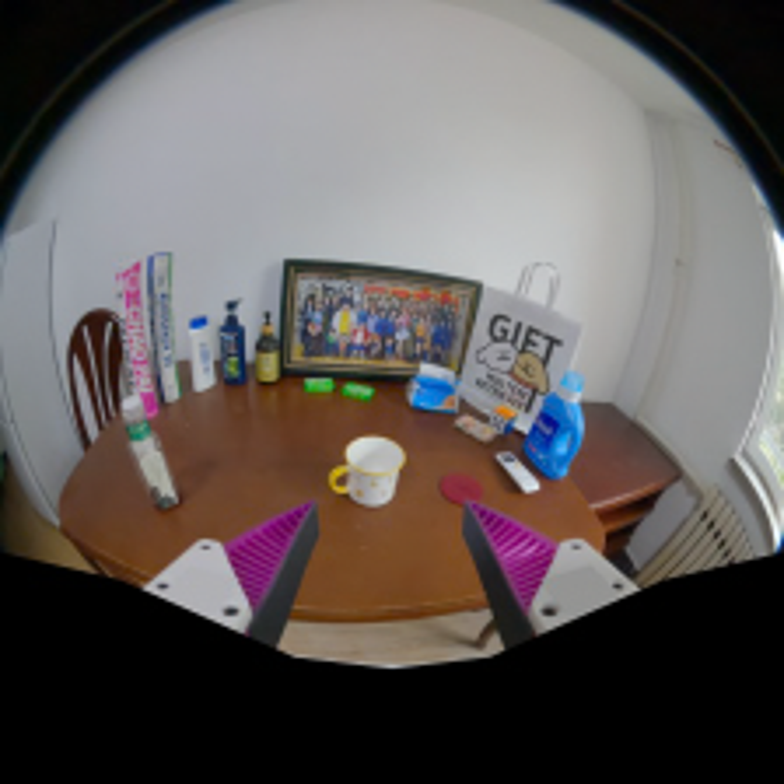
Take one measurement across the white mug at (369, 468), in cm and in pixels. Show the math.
Actual size ≈ 12.3 cm
Edges: (354, 500), (385, 437)
Size in the image = sqrt((385 - 354)^2 + (500 - 437)^2) = 70 px
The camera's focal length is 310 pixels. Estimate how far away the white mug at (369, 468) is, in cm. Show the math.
Distance from the camera = focal length * actual size / size in the image = 310 * 12.3 / 70 = 54.5 cm
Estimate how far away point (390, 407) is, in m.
0.814
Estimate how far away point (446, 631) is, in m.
1.019
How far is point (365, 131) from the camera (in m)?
0.654
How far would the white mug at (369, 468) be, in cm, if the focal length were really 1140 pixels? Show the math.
Distance from the camera = focal length * actual size / size in the image = 1140 * 12.3 / 70 = 200.3 cm
